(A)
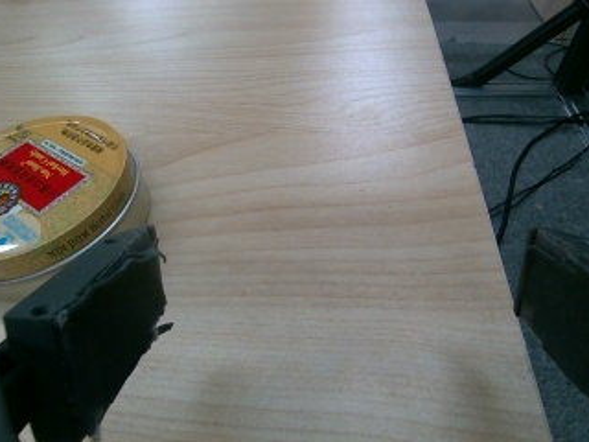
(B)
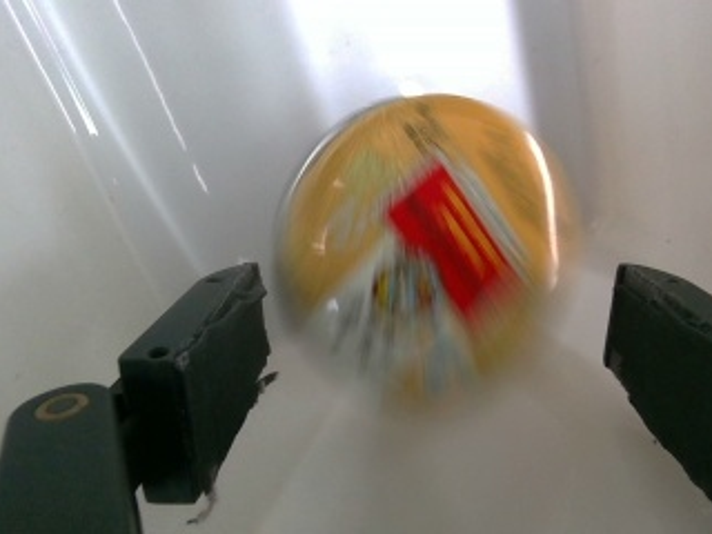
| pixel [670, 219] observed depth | 168 mm. |
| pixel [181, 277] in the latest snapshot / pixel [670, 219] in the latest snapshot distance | 172 mm. |
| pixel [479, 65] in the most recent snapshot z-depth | 144 mm. |
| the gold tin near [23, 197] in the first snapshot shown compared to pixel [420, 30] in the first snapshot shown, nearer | The gold tin near [23, 197] in the first snapshot shown. |
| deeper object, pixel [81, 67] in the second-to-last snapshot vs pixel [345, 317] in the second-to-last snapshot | Pixel [81, 67] in the second-to-last snapshot. |
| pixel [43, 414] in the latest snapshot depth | 63 mm. |
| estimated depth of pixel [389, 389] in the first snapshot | 107 mm. |
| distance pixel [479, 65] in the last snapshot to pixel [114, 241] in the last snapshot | 122 mm. |
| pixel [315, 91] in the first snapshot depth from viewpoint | 197 mm. |
